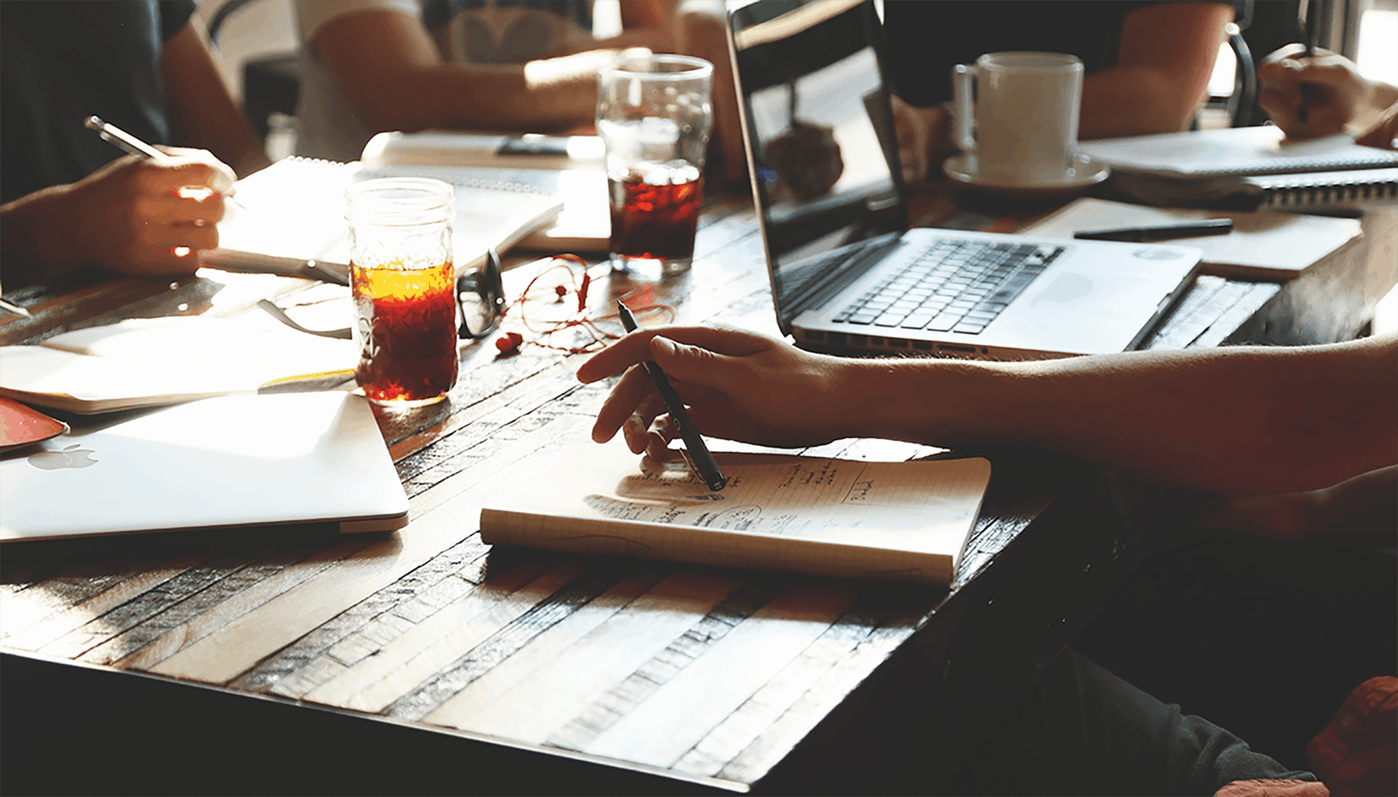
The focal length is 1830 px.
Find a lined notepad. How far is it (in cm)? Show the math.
Location: (753, 513)
Edge pixels: (486, 509), (976, 513)
Size in pixels = sqrt((976 - 486)**2 + (513 - 509)**2) = 490 px
Physical size ~ 22.6 cm
Depth = focal length * physical size / size in pixels = 1830 * 22.6 / 490 = 84.4 cm
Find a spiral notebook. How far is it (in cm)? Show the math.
Location: (322, 234)
Edge pixels: (218, 225), (562, 206)
Size in pixels = sqrt((562 - 218)**2 + (225 - 206)**2) = 345 px
Physical size ~ 24.3 cm
Depth = focal length * physical size / size in pixels = 1830 * 24.3 / 345 = 128.9 cm
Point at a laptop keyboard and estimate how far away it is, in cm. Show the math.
Location: (952, 287)
Edge pixels: (835, 320), (1061, 250)
Size in pixels = sqrt((1061 - 835)**2 + (320 - 250)**2) = 237 px
Physical size ~ 14.9 cm
Depth = focal length * physical size / size in pixels = 1830 * 14.9 / 237 = 115.1 cm
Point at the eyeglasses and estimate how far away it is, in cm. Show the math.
Location: (467, 305)
Edge pixels: (258, 305), (504, 296)
Size in pixels = sqrt((504 - 258)**2 + (305 - 296)**2) = 246 px
Physical size ~ 14.9 cm
Depth = focal length * physical size / size in pixels = 1830 * 14.9 / 246 = 110.8 cm
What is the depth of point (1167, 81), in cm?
168.7
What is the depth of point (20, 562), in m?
0.836
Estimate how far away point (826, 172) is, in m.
1.196
